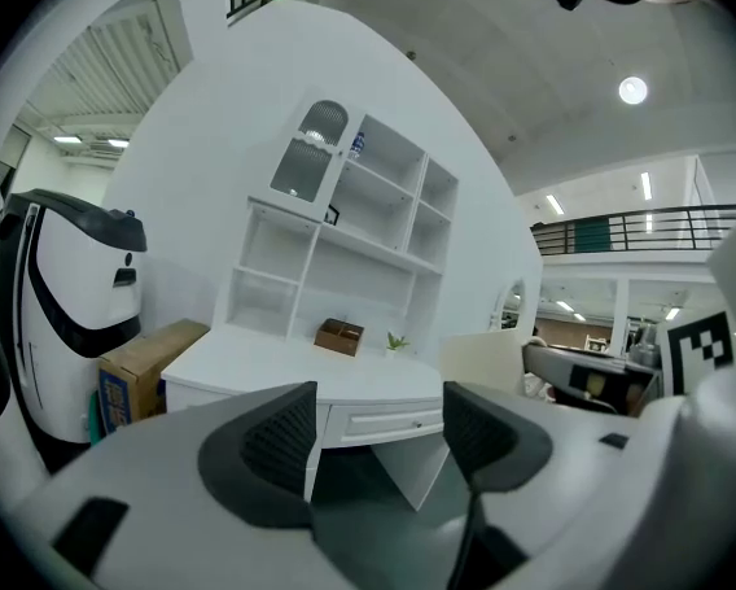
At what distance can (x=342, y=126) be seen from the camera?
722 mm

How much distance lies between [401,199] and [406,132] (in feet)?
2.125

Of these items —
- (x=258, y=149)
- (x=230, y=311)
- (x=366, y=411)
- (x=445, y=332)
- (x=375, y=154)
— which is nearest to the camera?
(x=366, y=411)

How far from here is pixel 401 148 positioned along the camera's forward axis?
93.8cm

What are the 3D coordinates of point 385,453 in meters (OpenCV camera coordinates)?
(0.100, 0.999, 1.041)

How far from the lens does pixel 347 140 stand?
0.739m

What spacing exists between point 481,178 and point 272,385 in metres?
2.054

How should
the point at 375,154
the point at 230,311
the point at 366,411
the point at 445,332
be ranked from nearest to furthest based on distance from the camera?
the point at 366,411, the point at 230,311, the point at 375,154, the point at 445,332

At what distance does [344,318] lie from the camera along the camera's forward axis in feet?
3.629

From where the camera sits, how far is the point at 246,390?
0.366m

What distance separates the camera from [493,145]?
12.226ft

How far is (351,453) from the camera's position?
1.112 meters

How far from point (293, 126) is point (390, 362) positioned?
3.751 ft

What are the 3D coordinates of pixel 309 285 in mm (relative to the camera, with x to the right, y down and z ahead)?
(-313, -48, 1017)

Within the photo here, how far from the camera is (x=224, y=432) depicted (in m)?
0.042

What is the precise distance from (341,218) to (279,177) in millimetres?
423

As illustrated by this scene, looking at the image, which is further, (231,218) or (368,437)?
(231,218)

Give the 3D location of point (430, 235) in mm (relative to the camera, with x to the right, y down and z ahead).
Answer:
(402, -384, 1187)

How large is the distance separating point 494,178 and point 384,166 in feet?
4.243

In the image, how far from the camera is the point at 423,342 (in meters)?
1.061

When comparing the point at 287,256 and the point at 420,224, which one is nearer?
the point at 287,256

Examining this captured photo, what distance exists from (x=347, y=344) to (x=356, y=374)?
0.207 metres

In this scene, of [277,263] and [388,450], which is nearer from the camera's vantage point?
[277,263]
